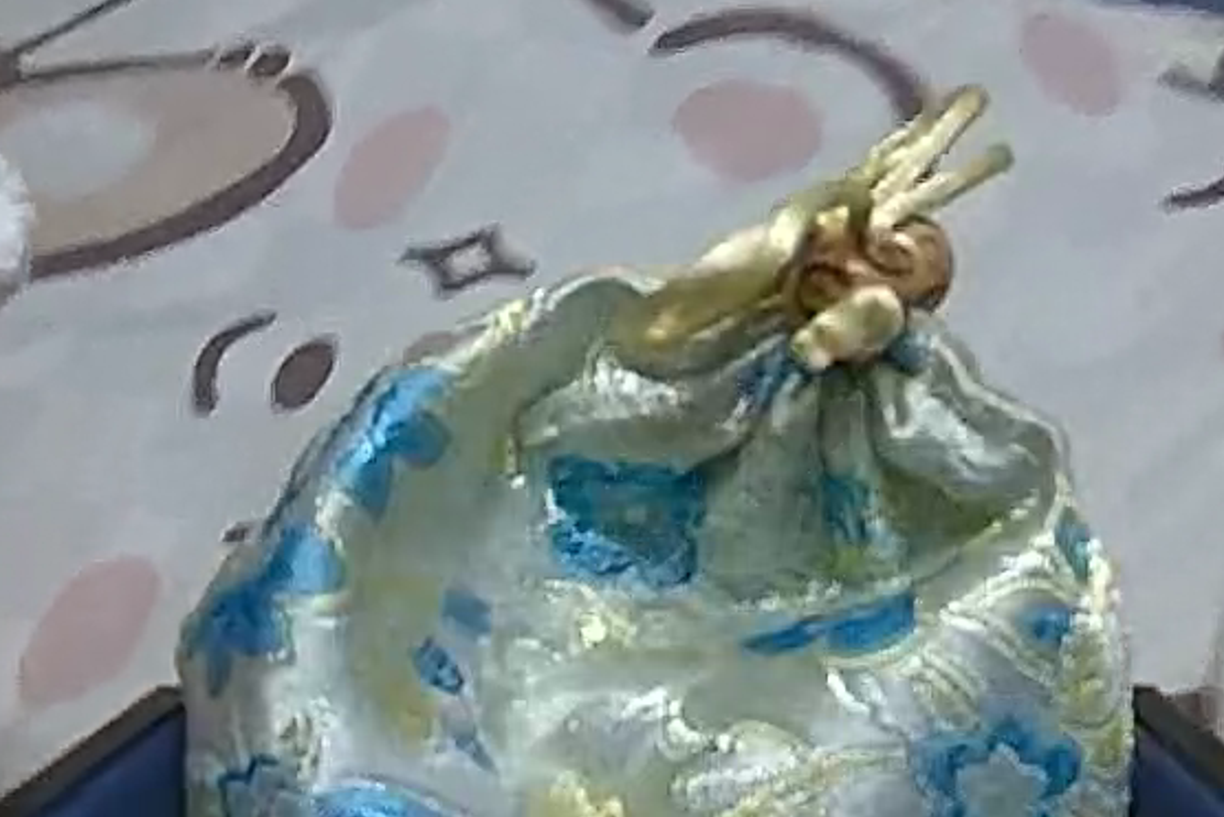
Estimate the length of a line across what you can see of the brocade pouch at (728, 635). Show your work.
True size: about 7.2 cm
Opposite edges: (181, 644), (1123, 629)
Apparent size = sqrt((1123 - 181)^2 + (644 - 629)^2) = 942 px
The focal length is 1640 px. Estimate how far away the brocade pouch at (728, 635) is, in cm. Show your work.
Distance = focal length * true size / apparent size = 1640 * 7.2 / 942 = 12.5 cm
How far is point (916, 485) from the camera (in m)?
0.126
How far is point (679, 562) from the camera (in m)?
0.122
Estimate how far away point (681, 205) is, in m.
0.458
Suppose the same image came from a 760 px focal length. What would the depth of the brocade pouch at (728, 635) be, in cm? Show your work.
Distance = focal length * true size / apparent size = 760 * 7.2 / 942 = 5.8 cm
